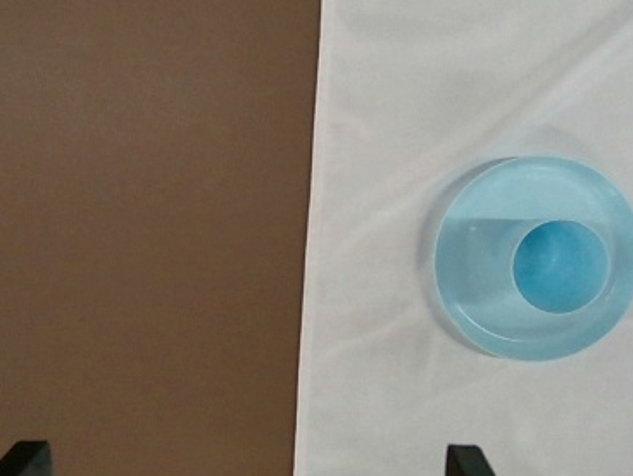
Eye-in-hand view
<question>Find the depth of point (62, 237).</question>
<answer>It's 0.605 m away.</answer>
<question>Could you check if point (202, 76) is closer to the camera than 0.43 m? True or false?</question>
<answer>False</answer>
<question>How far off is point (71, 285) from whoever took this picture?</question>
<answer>Depth: 0.611 m.</answer>
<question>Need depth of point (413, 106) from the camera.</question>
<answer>It's roughly 0.594 m from the lens.</answer>
